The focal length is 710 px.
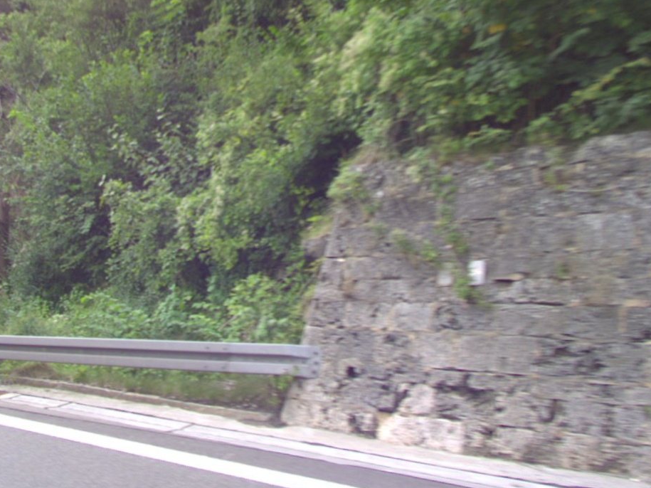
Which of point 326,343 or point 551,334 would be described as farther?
point 326,343

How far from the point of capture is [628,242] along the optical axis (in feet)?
19.4

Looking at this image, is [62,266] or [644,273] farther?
[62,266]

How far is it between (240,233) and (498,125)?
178 inches

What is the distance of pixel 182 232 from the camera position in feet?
35.5

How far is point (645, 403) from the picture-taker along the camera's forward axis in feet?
17.9

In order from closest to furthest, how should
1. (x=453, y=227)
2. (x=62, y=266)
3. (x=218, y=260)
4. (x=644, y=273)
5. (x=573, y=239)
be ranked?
(x=644, y=273), (x=573, y=239), (x=453, y=227), (x=218, y=260), (x=62, y=266)

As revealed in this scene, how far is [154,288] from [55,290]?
3650mm

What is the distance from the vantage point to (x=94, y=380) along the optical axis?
8.72m

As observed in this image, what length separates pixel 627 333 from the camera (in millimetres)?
5676

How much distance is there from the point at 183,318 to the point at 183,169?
361cm

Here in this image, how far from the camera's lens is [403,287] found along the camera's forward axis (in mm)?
6730

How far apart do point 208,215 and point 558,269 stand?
580 cm

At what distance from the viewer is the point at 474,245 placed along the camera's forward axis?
653 centimetres

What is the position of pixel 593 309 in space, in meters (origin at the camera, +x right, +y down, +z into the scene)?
(2.01, 0.50, 5.87)

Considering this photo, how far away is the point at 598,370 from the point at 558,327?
437mm

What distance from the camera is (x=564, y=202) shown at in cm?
627

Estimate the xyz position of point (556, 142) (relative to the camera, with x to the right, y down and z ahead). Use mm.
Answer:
(1922, -832, 6560)

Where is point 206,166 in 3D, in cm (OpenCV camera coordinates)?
(-208, -131, 1228)

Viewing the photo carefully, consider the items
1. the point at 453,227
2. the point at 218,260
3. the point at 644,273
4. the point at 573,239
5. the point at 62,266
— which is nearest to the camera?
the point at 644,273

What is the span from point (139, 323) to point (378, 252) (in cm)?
512

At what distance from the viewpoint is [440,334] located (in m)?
6.46

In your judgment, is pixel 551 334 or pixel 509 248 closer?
pixel 551 334
